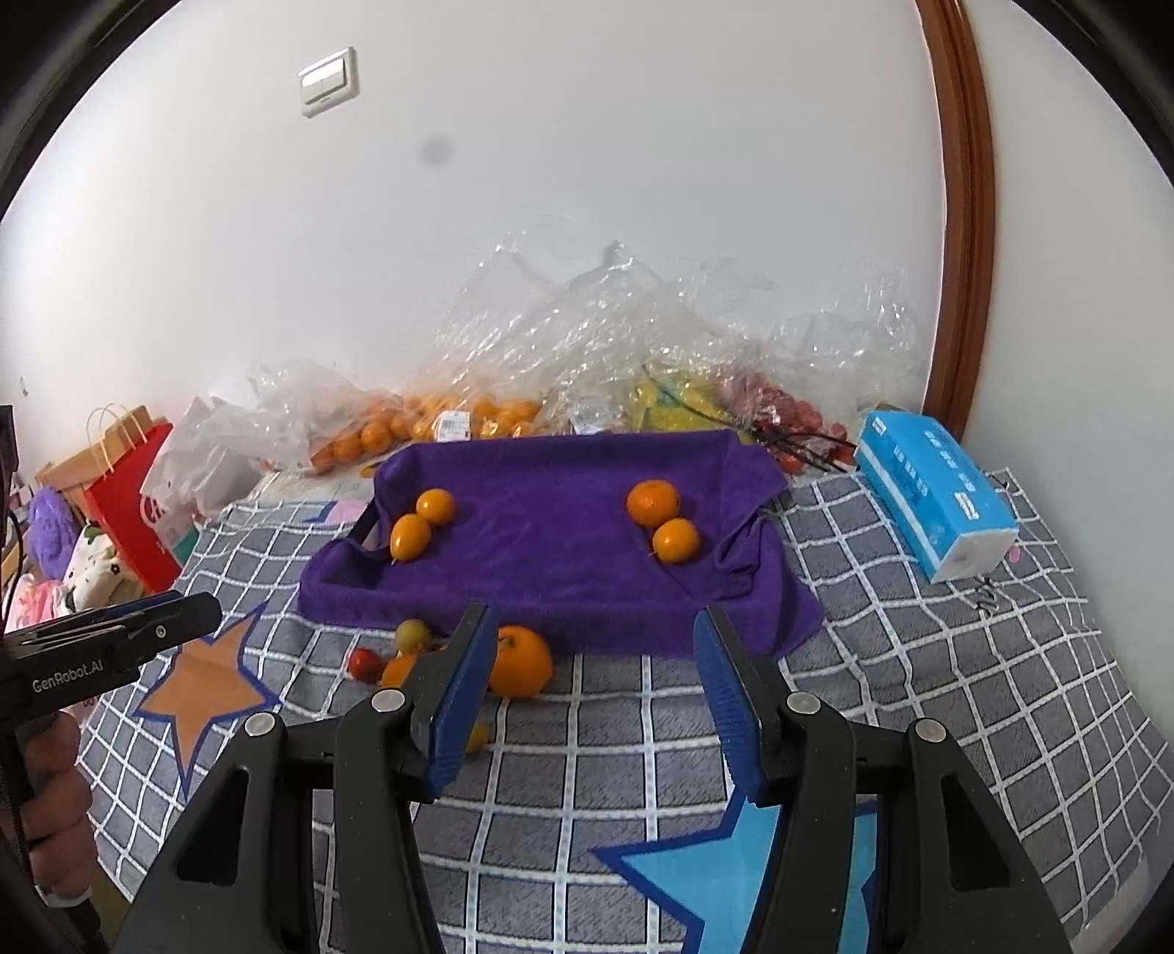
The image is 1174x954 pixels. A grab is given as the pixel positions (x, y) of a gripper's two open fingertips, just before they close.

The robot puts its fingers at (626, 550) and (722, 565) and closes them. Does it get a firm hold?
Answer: No

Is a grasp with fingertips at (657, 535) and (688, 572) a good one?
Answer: Yes

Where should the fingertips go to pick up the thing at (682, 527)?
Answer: [[638, 575], [712, 531]]

